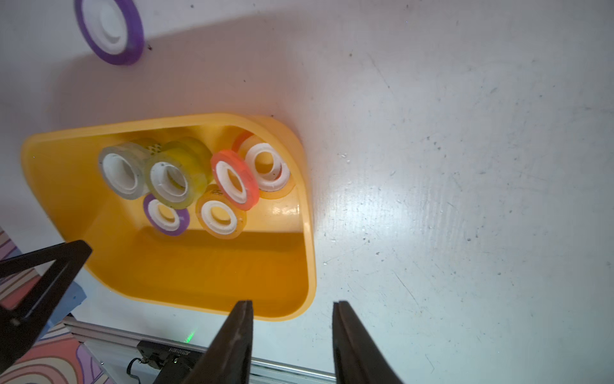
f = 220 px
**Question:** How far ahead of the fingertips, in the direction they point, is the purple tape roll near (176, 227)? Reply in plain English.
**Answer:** Roughly 141 millimeters ahead of the tips.

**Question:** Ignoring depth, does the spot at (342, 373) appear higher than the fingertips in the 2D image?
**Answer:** No.

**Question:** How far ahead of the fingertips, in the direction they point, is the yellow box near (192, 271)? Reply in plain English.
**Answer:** Roughly 121 millimeters ahead of the tips.

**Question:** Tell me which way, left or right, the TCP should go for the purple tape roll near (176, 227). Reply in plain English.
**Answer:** Should be left.

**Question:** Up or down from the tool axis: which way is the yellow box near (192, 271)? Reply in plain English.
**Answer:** In the end effector's frame, pointing straight at the yellow box near (192, 271) requires the gripper to move down.

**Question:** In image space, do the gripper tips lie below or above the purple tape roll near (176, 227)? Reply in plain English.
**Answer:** The gripper tips appear below the purple tape roll near (176, 227) in the image.

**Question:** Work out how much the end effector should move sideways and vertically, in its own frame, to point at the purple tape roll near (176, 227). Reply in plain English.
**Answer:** You'd move 142 millimeters to the left and 56 millimeters down.

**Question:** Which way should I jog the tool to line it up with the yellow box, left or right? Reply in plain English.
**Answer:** Left, I think.

